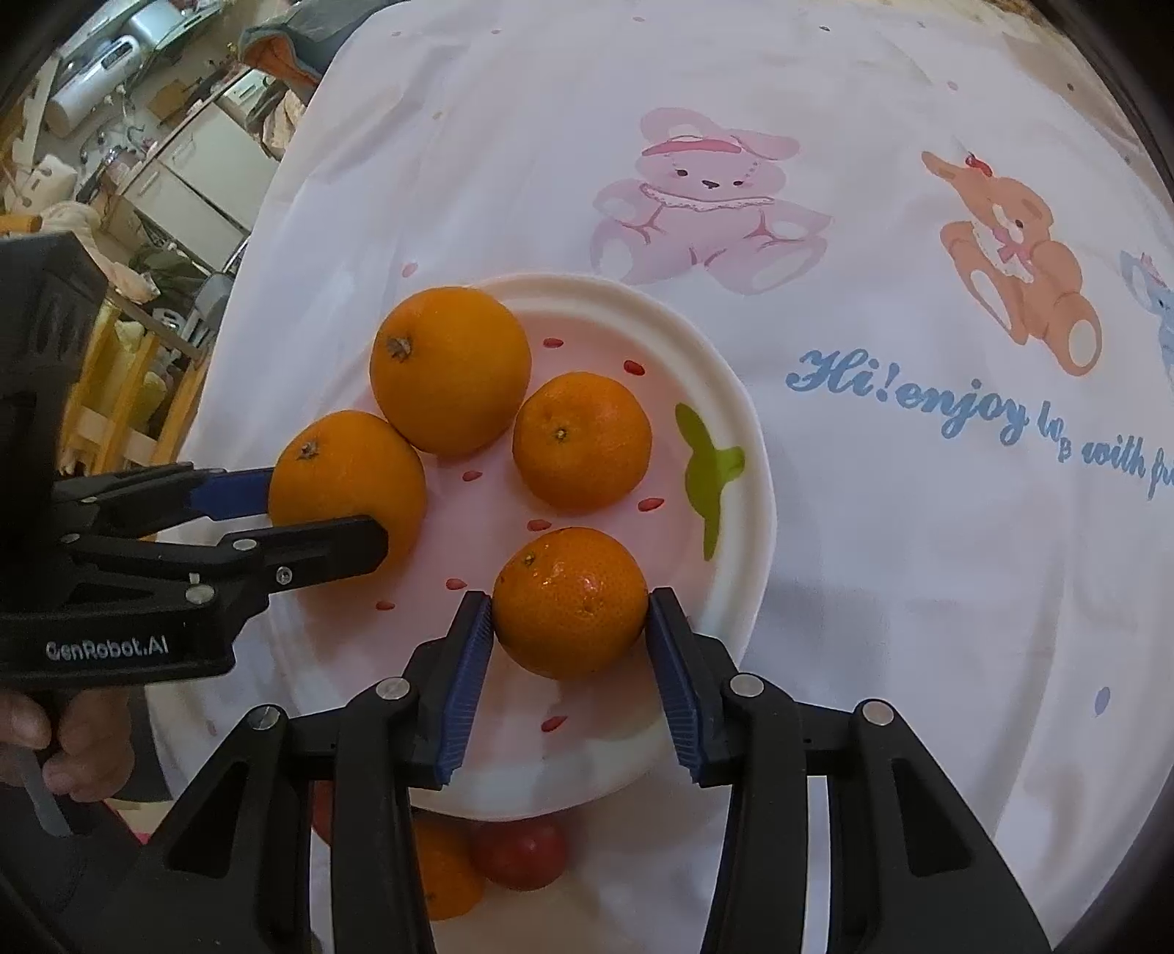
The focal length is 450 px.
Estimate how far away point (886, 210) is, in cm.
13.8
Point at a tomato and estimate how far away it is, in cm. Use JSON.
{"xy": [519, 856], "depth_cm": 10.3}
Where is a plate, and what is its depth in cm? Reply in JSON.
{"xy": [548, 746], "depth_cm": 12.0}
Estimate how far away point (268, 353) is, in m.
0.218
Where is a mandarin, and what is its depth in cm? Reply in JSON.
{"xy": [572, 594], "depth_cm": 10.5}
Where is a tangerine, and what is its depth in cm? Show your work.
Location: (580, 432)
Edges: (527, 485), (636, 399)
Size in the image = sqrt((636 - 527)**2 + (485 - 399)**2) = 139 px
Real size ~ 4.3 cm
Distance from the camera = focal length * real size / size in the image = 450 * 4.3 / 139 = 13.9 cm
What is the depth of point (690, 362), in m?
0.138
